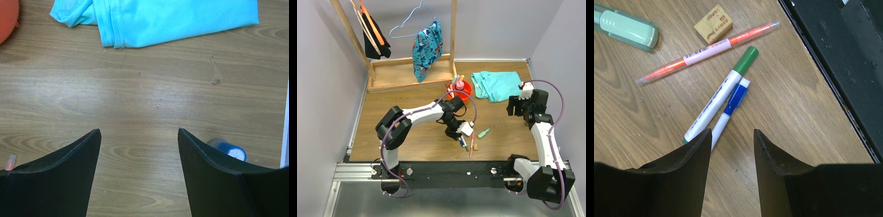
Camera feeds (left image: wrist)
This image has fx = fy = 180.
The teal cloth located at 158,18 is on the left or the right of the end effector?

Right

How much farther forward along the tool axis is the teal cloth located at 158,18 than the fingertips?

202 millimeters

